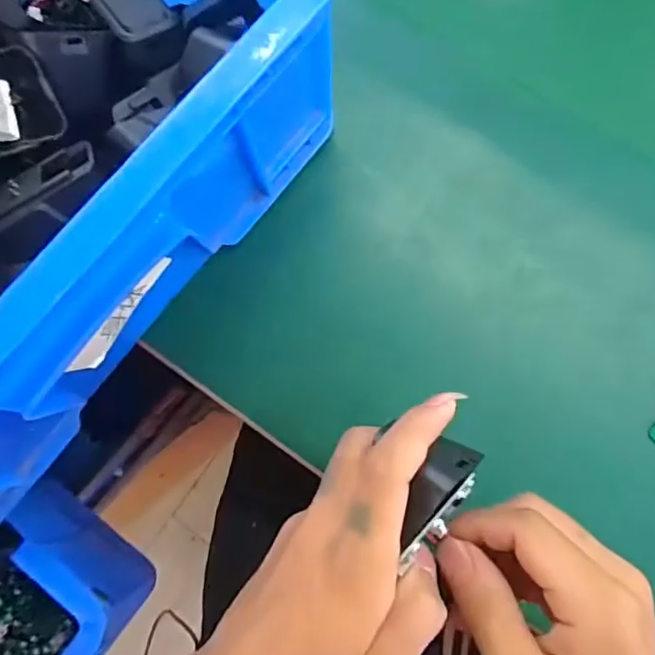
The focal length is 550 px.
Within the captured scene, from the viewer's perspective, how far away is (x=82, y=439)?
65.0cm

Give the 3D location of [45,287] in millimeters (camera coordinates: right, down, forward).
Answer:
(-113, -17, 226)

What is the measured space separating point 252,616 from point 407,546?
2.61 inches

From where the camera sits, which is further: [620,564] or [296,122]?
[296,122]

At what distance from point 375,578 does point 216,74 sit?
217 millimetres

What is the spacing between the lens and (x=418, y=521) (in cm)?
21.4

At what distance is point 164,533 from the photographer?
0.985 m

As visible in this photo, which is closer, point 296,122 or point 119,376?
point 296,122

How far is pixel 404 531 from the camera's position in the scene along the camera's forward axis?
8.46 inches

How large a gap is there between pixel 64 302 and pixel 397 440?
0.482 ft

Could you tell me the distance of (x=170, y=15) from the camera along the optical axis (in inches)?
11.68

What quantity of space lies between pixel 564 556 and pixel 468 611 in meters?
0.047

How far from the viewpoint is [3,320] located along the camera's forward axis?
0.222 meters

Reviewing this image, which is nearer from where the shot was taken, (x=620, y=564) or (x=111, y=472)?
(x=620, y=564)

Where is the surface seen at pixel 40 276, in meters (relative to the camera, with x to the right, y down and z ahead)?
(-0.115, -0.021, 0.226)

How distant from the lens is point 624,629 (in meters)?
0.197

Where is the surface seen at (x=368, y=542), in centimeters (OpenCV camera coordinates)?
(1.6, 7.8, 20.6)

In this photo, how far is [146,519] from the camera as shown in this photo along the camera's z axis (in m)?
0.948

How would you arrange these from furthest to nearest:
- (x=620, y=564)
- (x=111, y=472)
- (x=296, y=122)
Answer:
(x=111, y=472) > (x=296, y=122) > (x=620, y=564)

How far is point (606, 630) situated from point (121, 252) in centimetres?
24.0

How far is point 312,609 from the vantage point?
21.2 cm

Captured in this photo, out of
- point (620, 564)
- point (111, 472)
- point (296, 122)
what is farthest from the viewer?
point (111, 472)

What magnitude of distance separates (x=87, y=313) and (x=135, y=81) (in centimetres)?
14.0
